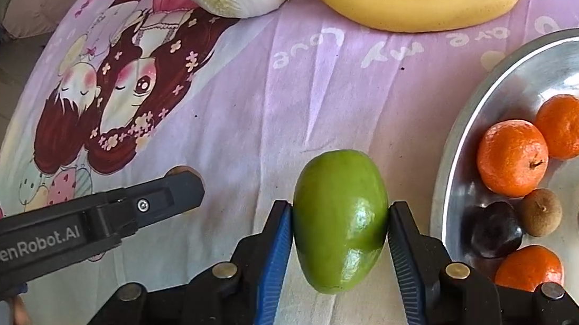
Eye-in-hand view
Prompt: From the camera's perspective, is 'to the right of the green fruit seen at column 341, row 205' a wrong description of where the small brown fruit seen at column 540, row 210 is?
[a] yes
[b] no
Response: b

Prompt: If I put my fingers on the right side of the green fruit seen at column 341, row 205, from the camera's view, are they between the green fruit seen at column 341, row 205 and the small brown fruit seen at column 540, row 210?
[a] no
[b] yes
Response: b

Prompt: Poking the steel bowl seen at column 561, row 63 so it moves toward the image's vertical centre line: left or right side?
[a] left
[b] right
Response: b

